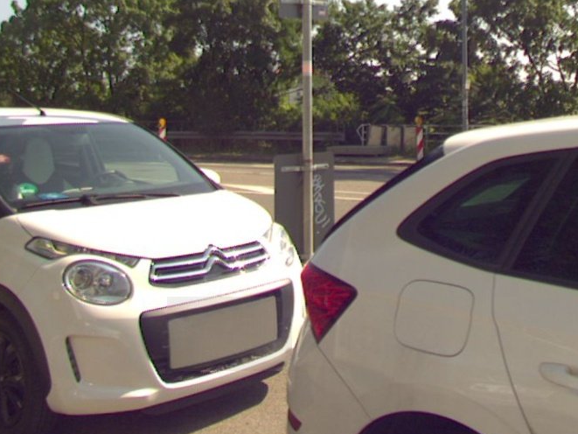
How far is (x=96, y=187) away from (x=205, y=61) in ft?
104

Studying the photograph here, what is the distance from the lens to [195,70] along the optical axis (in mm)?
37884

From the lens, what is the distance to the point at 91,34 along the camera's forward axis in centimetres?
4526

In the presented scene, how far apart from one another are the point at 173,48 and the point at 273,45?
4.29m

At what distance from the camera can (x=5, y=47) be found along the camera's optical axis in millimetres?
45670

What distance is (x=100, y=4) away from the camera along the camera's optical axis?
1646 inches

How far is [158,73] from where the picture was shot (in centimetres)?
3813

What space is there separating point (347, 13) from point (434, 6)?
3.51 m

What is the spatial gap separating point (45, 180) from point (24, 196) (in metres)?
0.67

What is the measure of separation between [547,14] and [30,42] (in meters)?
27.9

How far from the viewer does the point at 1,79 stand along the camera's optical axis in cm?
4867

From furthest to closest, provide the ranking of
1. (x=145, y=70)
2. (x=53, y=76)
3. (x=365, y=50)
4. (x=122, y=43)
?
(x=53, y=76), (x=145, y=70), (x=122, y=43), (x=365, y=50)

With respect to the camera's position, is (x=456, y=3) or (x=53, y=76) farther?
(x=53, y=76)

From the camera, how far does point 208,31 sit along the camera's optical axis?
33816 mm

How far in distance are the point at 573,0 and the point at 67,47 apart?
24.4 m

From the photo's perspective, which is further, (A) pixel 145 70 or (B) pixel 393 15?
(A) pixel 145 70

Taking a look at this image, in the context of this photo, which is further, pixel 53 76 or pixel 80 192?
pixel 53 76

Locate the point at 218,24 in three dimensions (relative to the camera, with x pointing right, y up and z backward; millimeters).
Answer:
(-2753, 7281, -33487)

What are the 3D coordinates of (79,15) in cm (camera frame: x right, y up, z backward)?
(-1021, 955, -4209)

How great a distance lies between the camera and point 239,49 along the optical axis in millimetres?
39589

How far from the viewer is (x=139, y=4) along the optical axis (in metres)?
42.4

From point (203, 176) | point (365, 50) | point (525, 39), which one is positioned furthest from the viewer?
point (365, 50)

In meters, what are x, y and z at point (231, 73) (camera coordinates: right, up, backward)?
(-2.35, 5.73, -35.37)
